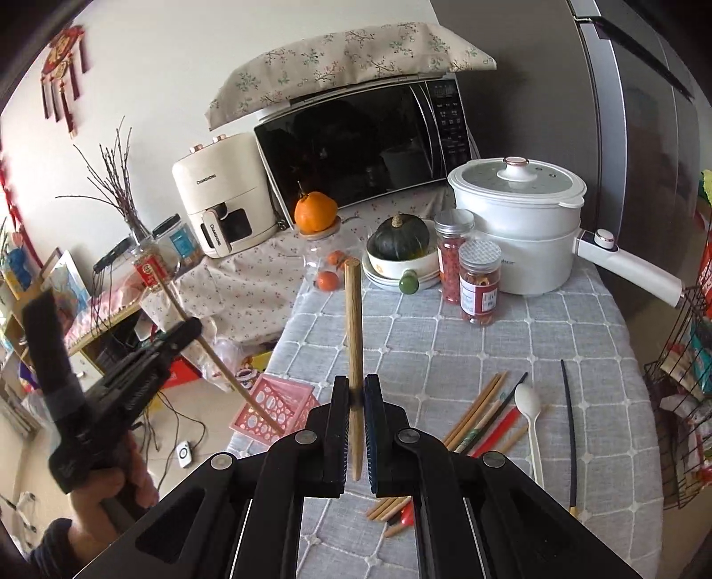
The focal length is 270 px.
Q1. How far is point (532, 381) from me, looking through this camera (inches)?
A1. approx. 11 inches

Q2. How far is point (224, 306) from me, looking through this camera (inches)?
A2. approx. 26 inches

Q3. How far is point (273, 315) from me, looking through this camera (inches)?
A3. approx. 28 inches

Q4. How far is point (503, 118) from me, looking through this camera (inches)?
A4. approx. 20 inches

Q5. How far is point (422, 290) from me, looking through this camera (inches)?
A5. approx. 18 inches

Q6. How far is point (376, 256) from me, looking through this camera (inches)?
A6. approx. 18 inches

